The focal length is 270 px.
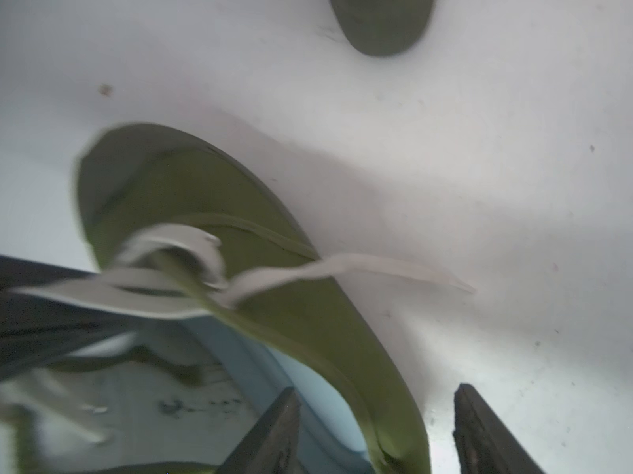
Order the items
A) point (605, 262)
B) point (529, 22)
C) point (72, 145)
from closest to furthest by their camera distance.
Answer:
point (605, 262)
point (529, 22)
point (72, 145)

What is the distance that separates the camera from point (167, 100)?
0.227m

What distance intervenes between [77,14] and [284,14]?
18.7 centimetres

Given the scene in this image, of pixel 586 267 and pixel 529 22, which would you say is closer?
pixel 586 267

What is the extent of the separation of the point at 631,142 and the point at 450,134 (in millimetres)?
106

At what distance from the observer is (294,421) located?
0.087 m

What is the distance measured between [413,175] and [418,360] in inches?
4.43

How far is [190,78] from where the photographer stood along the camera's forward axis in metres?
0.223

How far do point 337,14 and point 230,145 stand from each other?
0.355ft

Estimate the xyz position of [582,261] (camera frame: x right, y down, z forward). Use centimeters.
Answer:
(16.2, 1.4, 14.2)

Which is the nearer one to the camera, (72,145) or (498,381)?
(498,381)

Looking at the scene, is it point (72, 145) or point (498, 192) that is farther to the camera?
point (72, 145)

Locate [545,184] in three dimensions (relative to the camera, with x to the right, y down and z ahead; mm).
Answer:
(145, -31, 151)

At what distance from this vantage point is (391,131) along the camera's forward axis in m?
0.179

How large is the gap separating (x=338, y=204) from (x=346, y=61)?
9.7 cm

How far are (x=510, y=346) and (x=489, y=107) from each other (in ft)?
0.471

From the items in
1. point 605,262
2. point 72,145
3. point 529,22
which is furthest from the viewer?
point 72,145

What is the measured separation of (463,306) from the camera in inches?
6.20

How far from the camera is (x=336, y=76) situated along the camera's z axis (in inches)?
7.56

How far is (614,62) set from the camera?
147 millimetres

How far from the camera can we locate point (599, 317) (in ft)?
0.448

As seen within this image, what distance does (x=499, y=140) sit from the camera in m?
0.161

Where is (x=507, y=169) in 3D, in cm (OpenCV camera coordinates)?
(12.3, -4.0, 15.8)
